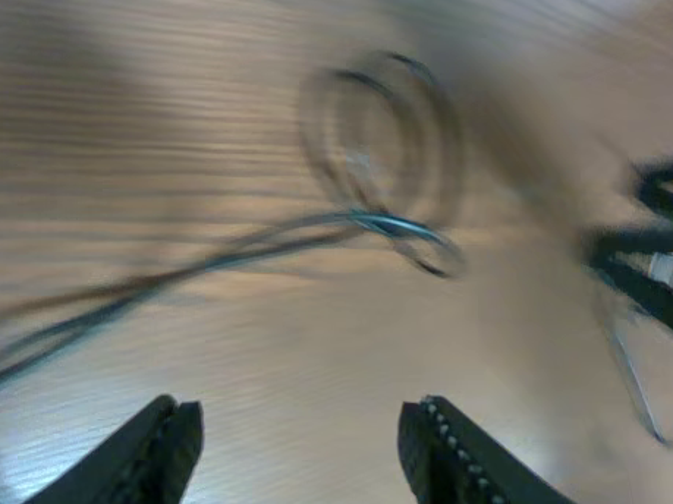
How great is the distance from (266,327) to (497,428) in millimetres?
217

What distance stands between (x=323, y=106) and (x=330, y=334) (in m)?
0.156

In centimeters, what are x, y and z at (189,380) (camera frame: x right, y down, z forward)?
(-8.0, 7.0, 25.2)

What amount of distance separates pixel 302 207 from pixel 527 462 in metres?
0.279

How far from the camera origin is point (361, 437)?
309 mm

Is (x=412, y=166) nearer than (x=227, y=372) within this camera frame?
No

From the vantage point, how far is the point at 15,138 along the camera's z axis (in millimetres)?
221

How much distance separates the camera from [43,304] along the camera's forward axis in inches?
8.57

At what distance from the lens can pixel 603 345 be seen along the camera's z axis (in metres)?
0.480

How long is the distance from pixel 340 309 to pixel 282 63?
16.8 centimetres

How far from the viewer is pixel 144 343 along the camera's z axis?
24.1cm

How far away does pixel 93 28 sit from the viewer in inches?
9.83

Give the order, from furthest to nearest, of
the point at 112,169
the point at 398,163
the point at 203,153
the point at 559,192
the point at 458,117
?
the point at 559,192
the point at 458,117
the point at 398,163
the point at 203,153
the point at 112,169

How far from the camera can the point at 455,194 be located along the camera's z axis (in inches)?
15.50

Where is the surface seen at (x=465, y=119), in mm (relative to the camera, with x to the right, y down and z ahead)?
(109, -113, 415)

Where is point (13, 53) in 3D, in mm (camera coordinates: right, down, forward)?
(-161, -99, 226)

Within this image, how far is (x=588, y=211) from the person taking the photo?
1.655 ft

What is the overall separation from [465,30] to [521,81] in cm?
8.0

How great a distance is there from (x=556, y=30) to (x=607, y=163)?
154mm

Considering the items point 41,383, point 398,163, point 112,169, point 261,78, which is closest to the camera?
point 41,383

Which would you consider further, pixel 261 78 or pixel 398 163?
pixel 398 163

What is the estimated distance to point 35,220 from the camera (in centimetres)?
22.1

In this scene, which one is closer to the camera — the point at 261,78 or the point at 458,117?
the point at 261,78
